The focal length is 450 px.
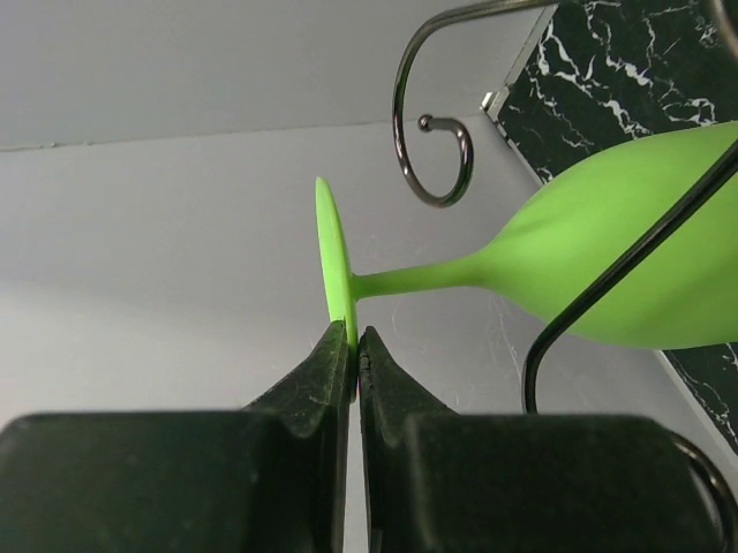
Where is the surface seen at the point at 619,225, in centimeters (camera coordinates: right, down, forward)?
(7.8, -1.6, 13.5)

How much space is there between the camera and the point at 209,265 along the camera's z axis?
1.380 ft

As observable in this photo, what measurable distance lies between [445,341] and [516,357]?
0.073 meters

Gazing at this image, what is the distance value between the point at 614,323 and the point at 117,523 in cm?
15.3

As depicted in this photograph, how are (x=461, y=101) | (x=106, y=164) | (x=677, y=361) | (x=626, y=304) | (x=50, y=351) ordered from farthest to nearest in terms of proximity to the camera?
(x=461, y=101) > (x=106, y=164) > (x=677, y=361) > (x=50, y=351) > (x=626, y=304)

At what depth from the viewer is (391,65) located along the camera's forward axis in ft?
1.697

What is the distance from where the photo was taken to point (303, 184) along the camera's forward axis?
1.636 feet

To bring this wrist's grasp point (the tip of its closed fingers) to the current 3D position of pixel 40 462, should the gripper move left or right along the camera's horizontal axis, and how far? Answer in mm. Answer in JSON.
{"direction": "left", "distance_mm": 21}

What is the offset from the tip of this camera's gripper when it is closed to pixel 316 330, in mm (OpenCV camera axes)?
(-38, 27, 262)

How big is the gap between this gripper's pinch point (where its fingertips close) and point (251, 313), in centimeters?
27.3

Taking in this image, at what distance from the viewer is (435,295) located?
46.1 centimetres

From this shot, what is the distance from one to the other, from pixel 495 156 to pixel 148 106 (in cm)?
42.2

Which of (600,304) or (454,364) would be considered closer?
(600,304)

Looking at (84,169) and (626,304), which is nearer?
(626,304)

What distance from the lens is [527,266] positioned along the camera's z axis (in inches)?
5.84

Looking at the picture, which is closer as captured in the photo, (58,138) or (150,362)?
(150,362)

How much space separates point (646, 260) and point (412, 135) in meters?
0.488

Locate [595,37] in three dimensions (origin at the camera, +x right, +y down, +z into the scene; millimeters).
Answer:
(232, -240, 442)

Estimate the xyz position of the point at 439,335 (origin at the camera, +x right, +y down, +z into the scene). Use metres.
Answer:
(0.077, 0.054, 0.437)

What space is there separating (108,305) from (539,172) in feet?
1.577

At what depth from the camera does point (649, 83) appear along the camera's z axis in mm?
402

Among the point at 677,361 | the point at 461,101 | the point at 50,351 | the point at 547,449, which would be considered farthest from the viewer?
the point at 461,101

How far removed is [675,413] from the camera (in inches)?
17.26

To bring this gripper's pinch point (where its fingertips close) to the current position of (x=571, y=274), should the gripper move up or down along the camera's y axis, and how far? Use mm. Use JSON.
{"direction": "up", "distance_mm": 20}

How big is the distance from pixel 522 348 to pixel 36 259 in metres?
0.455

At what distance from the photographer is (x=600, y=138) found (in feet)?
1.500

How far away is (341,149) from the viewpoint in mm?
543
